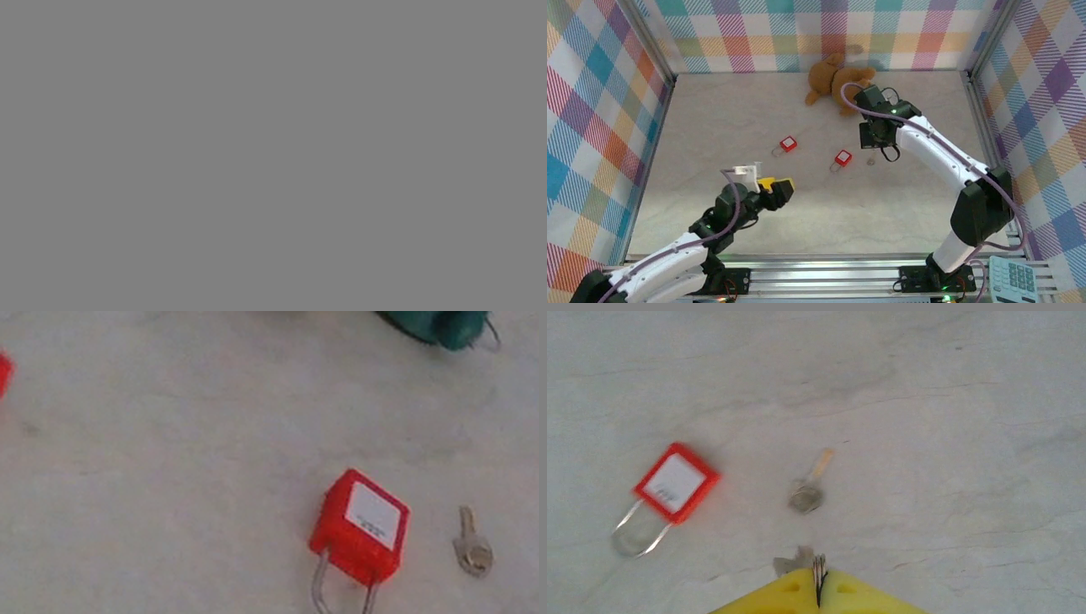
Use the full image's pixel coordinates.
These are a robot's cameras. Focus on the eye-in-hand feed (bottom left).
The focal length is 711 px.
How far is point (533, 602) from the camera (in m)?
0.41
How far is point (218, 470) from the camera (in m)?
0.32
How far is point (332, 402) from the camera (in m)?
0.41
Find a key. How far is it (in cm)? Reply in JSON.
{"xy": [475, 544], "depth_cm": 40.0}
